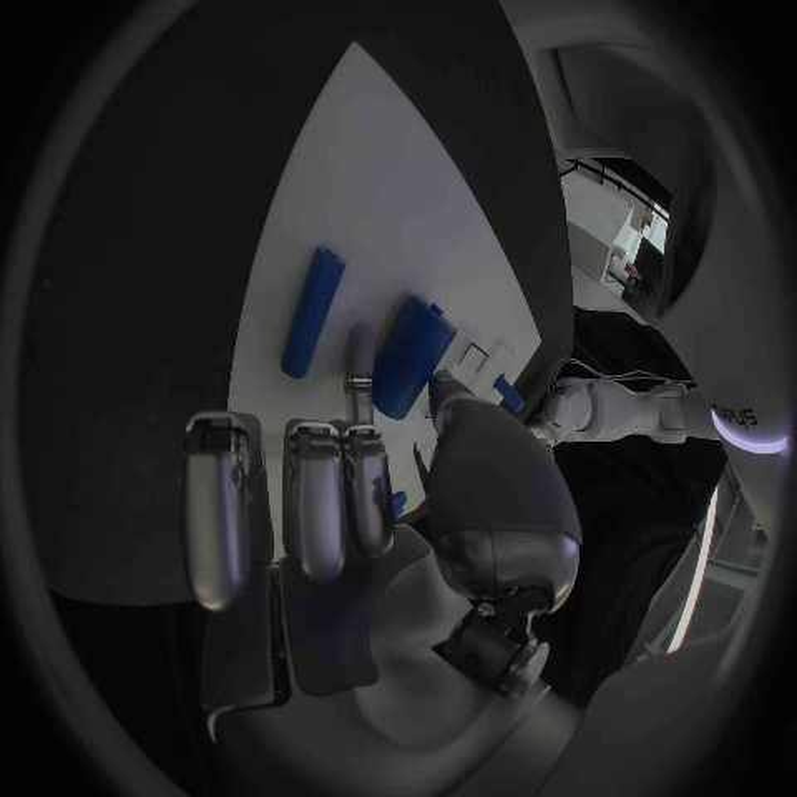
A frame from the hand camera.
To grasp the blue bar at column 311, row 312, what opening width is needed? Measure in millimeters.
14 millimeters.
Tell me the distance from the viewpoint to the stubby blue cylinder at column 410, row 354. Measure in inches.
5 inches.
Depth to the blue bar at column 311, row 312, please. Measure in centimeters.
9 centimeters.
